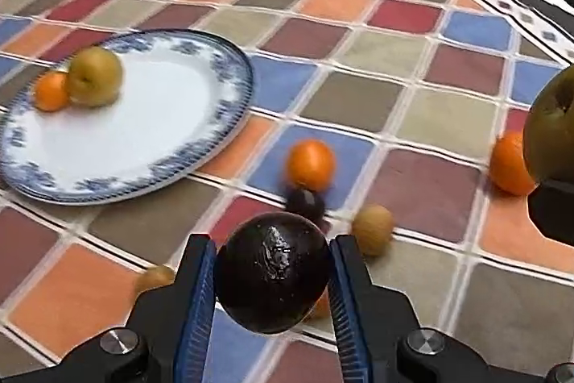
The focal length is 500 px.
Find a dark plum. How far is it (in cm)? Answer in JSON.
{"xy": [274, 274], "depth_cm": 10.2}
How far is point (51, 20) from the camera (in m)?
0.556
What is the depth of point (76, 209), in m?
0.313
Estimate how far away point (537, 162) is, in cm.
14.2
